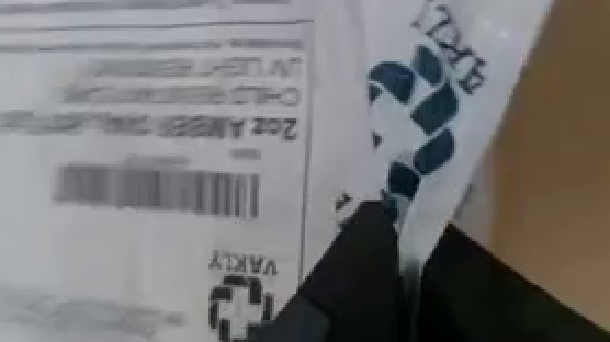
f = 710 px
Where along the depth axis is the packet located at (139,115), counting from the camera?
Roughly 15.3 centimetres.

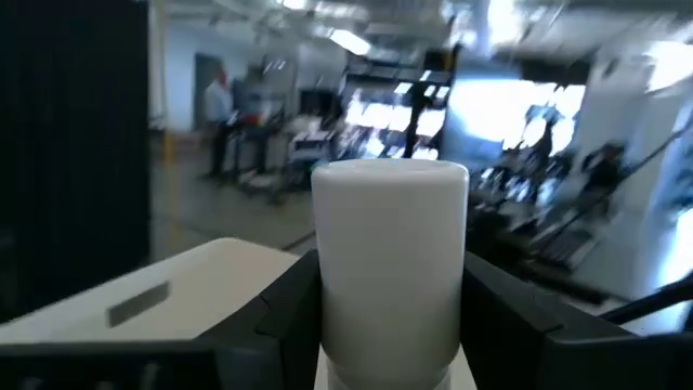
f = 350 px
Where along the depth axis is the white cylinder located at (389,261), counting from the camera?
Roughly 7.9 centimetres.

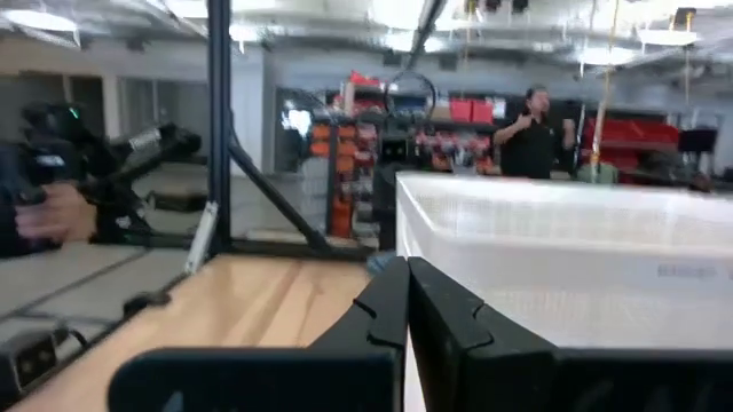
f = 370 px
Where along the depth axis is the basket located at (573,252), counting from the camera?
Roughly 17.1 centimetres.

